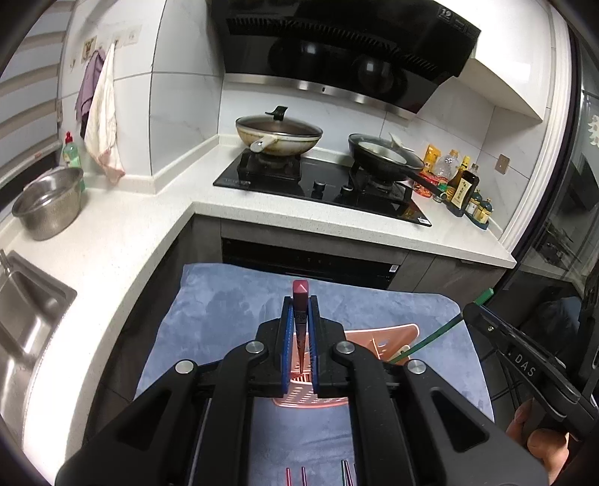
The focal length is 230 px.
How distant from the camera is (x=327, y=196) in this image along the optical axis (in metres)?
0.74

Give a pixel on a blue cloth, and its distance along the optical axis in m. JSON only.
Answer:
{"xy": [225, 310], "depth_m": 0.408}

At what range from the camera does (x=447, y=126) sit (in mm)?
932

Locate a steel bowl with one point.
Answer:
[49, 206]

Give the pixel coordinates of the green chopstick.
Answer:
(430, 338)

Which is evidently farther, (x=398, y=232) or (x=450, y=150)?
(x=450, y=150)

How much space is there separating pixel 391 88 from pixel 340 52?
270mm

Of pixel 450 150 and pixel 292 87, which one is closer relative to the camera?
pixel 292 87

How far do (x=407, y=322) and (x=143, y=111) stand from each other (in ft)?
2.76

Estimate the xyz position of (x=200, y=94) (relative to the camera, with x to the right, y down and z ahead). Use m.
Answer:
(-0.383, -0.571, 0.688)

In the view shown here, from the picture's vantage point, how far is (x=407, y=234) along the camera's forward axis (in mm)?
663

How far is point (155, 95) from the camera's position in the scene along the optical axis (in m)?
0.43

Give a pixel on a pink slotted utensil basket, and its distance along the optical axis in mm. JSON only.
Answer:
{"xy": [389, 338], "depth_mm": 289}

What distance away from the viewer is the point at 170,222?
1.609 feet

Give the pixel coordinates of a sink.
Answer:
(23, 307)

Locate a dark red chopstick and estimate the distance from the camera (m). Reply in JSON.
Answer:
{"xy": [300, 294], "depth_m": 0.116}

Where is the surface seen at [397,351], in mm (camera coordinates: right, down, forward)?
(147, 164, 298)

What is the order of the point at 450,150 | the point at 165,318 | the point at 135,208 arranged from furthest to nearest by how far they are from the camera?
1. the point at 450,150
2. the point at 135,208
3. the point at 165,318

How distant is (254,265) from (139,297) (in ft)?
1.35

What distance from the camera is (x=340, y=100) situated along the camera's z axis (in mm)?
913

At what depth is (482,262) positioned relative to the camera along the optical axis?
70.5 centimetres

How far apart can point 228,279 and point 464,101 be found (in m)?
1.38

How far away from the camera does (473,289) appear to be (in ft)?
2.73
